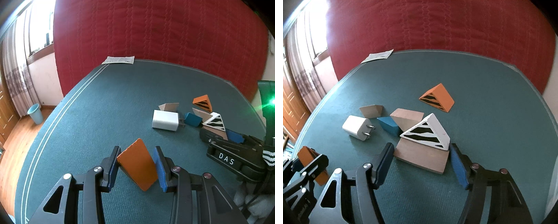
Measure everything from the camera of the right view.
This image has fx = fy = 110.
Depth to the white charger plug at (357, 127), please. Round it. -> Somewhere near 5 in.
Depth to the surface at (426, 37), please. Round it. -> Somewhere near 16 in.
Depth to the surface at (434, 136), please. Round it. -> Somewhere near 4 in.
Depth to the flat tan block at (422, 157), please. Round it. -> Somewhere near 4 in.
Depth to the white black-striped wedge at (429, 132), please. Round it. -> Somewhere near 4 in.
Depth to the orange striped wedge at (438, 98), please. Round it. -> Somewhere near 6 in.
